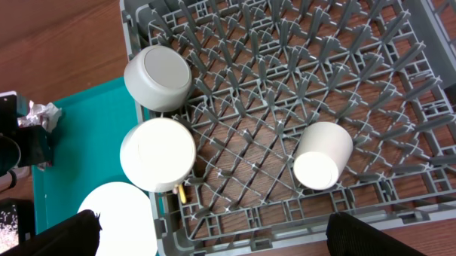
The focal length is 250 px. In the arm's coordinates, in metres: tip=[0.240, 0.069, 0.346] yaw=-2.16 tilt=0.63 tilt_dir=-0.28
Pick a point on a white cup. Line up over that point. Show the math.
White cup: at (324, 150)
Going straight down, the gripper lands at: (256, 186)
Error right in the picture ≈ 0.092 m
Error up in the picture ≈ 0.049 m
Picture right, in the arm's axes = (cos(yaw), sin(yaw)) = (cos(-2.16), sin(-2.16)) = (-0.556, -0.831)
Picture up, in the arm's axes = (-sin(yaw), cos(yaw)) = (0.831, -0.556)
Move = error right × picture right + error up × picture up = 0.092 × (-0.556, -0.831) + 0.049 × (0.831, -0.556) = (-0.010, -0.104) m
Goal = tip + move = (0.240, 0.069) + (-0.010, -0.104) = (0.230, -0.035) m
Distance to move = √((-0.010)² + (-0.104)²) = 0.104 m
Lined up before the move (within 0.02 m)? 0.104 ≥ 0.02, so no
